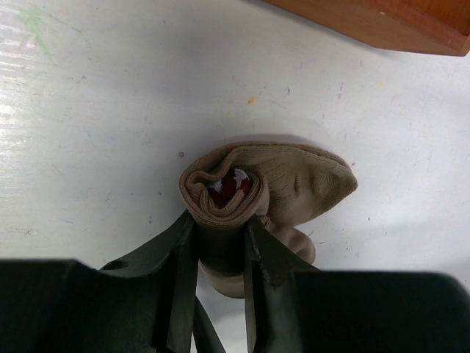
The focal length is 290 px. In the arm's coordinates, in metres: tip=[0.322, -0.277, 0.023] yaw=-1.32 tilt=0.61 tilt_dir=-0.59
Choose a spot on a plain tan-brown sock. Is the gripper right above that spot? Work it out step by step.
Plain tan-brown sock: pixel (299, 180)
Spot straight below the gripper: (222, 212)
Error right in the image ~ 0.051 m
Error up in the image ~ 0.006 m
Image right, in the arm's axes = (cos(yaw), sin(yaw)) = (cos(-1.32), sin(-1.32)) = (0.248, -0.969)
Image up, in the arm's axes = (-sin(yaw), cos(yaw)) = (0.969, 0.248)
Move = error right * image right + error up * image up = 0.051 * (0.248, -0.969) + 0.006 * (0.969, 0.248) = (0.018, -0.048) m
Target = tip + move = (0.322, -0.277) + (0.018, -0.048) = (0.340, -0.325) m
Length of the move = sqrt(0.018**2 + (-0.048)**2) = 0.051 m
Lined up (within 0.02 m)? 0.051 >= 0.02, so no
